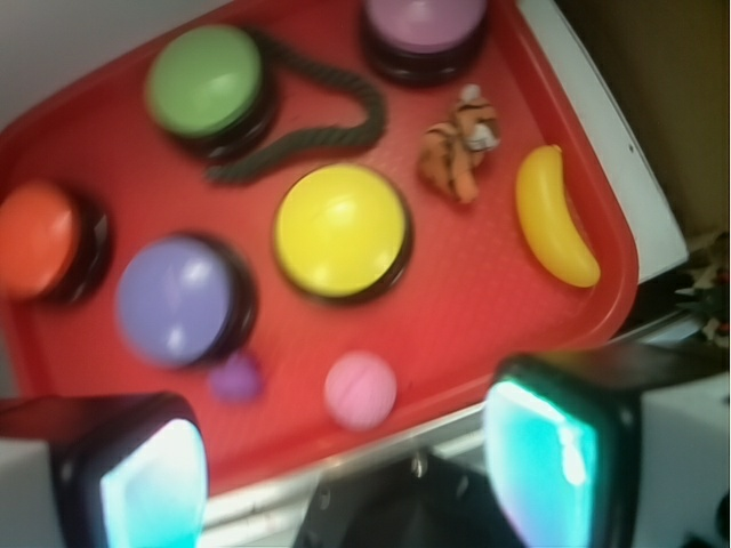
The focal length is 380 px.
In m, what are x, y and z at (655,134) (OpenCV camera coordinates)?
(0.202, -0.095, 0.228)

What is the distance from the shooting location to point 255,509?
0.238 metres

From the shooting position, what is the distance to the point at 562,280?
230 millimetres

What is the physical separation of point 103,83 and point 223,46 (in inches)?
4.44

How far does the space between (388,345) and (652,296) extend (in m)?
0.173

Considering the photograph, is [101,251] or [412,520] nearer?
[412,520]

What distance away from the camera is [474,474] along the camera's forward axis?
21.2 cm

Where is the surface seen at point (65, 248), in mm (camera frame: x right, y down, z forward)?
(-184, -20, 235)

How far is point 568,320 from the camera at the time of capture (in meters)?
0.230

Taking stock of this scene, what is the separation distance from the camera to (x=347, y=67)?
0.253 m

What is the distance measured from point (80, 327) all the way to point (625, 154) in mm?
397

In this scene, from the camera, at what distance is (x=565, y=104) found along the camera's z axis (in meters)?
0.226

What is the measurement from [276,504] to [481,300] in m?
0.184

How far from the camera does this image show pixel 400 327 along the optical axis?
0.783ft

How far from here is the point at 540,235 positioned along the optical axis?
0.733ft

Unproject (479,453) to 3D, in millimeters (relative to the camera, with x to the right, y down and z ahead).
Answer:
(79, 104, 221)

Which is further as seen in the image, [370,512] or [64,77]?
[64,77]

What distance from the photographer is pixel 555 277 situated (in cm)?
23.3

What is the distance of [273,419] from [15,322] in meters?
0.204

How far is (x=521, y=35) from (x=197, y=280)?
254 millimetres
